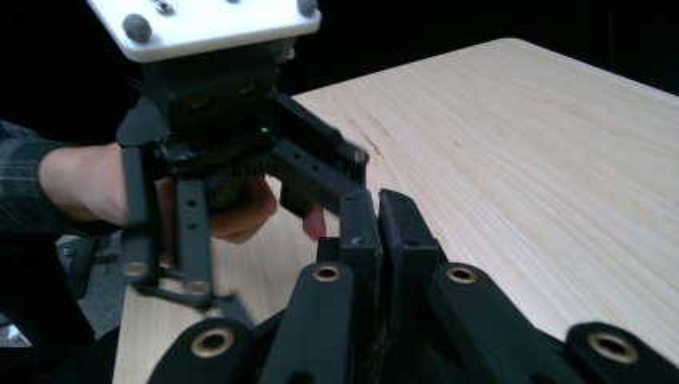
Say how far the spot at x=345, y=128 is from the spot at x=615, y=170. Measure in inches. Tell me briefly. About 10.8 inches apart.
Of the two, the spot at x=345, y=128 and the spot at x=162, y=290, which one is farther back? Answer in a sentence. The spot at x=345, y=128 is deeper.
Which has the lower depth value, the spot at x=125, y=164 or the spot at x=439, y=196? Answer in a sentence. That would be the spot at x=125, y=164.
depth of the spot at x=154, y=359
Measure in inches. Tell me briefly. Depth: 9.2 inches.
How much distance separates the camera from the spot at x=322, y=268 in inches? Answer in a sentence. The spot at x=322, y=268 sits about 2.8 inches away.
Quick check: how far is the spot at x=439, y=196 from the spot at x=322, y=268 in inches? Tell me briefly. ~10.4 inches
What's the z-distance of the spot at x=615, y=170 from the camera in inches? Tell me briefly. Roughly 12.4 inches from the viewpoint.
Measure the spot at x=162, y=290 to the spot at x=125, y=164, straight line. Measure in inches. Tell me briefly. Around 2.2 inches, point to point.
